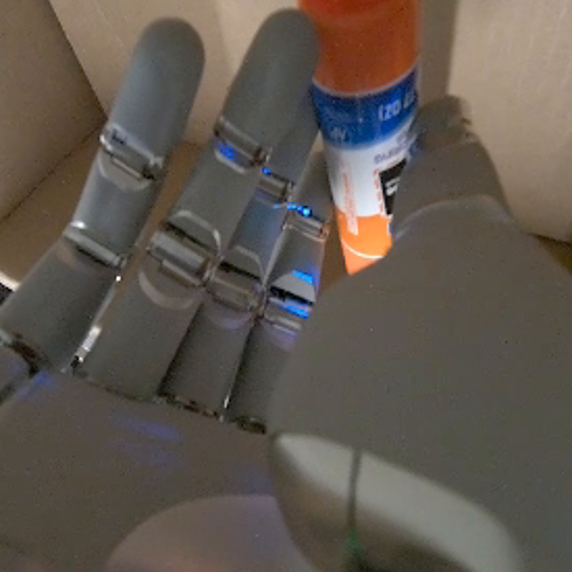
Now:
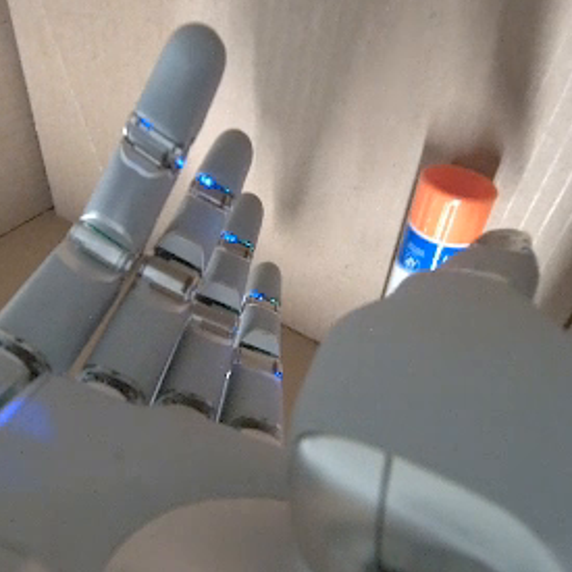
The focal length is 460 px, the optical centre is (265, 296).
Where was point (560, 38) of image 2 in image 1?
out of view
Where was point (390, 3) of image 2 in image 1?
out of view
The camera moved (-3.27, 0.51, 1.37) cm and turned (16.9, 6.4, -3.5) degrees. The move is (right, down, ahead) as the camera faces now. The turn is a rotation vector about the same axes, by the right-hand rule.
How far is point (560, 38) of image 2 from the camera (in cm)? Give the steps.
Match in image 1: out of view, so can't triangulate
Estimated depth ≈ 14.1 cm
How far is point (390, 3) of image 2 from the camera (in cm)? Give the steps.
Match in image 1: out of view, so can't triangulate
Estimated depth ≈ 15.8 cm
